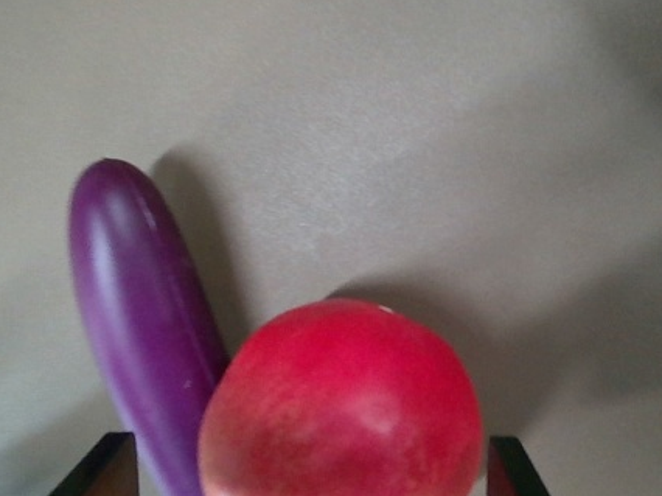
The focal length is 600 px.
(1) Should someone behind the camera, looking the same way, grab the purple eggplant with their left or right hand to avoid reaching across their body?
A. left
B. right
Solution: A
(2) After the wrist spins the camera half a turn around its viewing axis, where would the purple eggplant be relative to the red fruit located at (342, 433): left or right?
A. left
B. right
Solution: B
